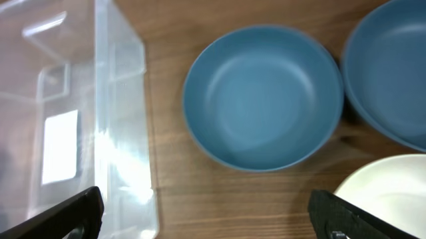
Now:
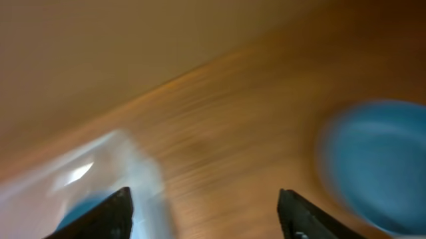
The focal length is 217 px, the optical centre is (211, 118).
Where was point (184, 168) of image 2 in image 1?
[170, 53]
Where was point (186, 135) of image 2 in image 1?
[180, 20]
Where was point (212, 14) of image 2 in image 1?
out of view
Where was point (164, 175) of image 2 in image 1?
[147, 58]
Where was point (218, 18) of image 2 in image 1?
out of view
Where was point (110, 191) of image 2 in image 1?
[90, 68]
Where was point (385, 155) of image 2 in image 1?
[412, 65]
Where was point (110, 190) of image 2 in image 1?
[90, 67]
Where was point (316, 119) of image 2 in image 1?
[337, 16]
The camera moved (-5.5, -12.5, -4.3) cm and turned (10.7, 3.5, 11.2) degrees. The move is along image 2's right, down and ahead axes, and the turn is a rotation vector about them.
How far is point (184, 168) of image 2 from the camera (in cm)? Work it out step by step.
Match in image 1: (170, 53)
Lens distortion: small
Corrected for the turn = (170, 53) rotated by (-10.7, -3.5, -11.2) degrees = (150, 105)
Disparity in y = 105 − 168 = -63 px
Pixels from centre = 105 − 118 = -13 px
Depth = (focal length × move down − pixels from centre × move ahead) ÷ disparity = (217 × (-12.5) − (-13) × (-4.3)) ÷ (-63) = (-2712.5 − 55.9) ÷ (-63) = -2768.4 ÷ (-63) = 43.9 cm
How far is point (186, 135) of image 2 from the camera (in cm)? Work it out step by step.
Match in image 1: (180, 20)
Lens distortion: small
Corrected for the turn = (180, 20) rotated by (-10.7, -3.5, -11.2) degrees = (155, 73)
Disparity in y = 73 − 135 = -62 px
Pixels from centre = 73 − 118 = -45 px
Depth = (focal length × move down − pixels from centre × move ahead) ÷ disparity = (217 × (-12.5) − (-45) × (-4.3)) ÷ (-62) = (-2712.5 − 193.5) ÷ (-62) = -2906 ÷ (-62) = 46.9 cm
